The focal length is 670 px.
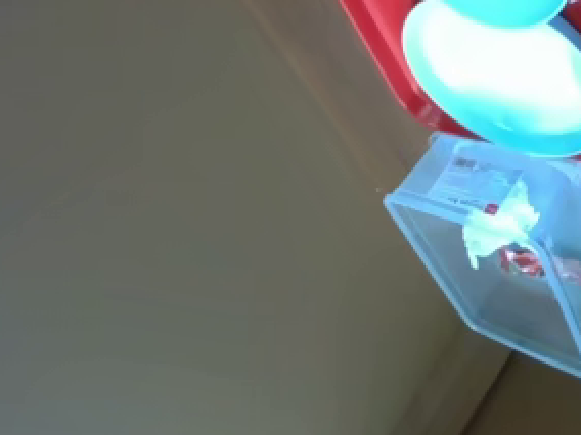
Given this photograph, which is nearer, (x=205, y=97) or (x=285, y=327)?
(x=205, y=97)

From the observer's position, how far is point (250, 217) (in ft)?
2.626

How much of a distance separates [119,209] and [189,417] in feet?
0.917

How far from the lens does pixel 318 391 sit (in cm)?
94.3

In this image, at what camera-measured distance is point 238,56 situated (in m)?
0.739

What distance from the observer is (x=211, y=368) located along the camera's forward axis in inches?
31.86

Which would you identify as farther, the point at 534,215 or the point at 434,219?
the point at 434,219

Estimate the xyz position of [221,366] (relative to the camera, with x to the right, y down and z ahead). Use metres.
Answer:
(-0.082, 0.184, 0.821)

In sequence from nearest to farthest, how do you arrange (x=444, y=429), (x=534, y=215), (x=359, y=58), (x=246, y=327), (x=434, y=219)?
(x=534, y=215)
(x=359, y=58)
(x=434, y=219)
(x=246, y=327)
(x=444, y=429)

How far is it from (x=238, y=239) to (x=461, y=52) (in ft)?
1.169

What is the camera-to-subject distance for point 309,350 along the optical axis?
3.008ft

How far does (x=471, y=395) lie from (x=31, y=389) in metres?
0.731

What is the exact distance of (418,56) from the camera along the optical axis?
0.581 metres

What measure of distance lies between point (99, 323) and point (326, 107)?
1.200 feet

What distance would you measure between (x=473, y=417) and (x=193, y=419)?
52.3 centimetres

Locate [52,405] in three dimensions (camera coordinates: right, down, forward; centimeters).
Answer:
(-23.8, 19.0, 68.6)

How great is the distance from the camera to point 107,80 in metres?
0.649

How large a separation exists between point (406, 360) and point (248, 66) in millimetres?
563

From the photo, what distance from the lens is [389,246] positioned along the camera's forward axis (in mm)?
980

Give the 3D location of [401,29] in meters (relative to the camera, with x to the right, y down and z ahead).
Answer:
(0.101, -0.168, 0.592)

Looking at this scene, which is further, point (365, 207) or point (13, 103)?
point (365, 207)

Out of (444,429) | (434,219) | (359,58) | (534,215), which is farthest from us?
(444,429)

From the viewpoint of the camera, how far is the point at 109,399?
0.726m
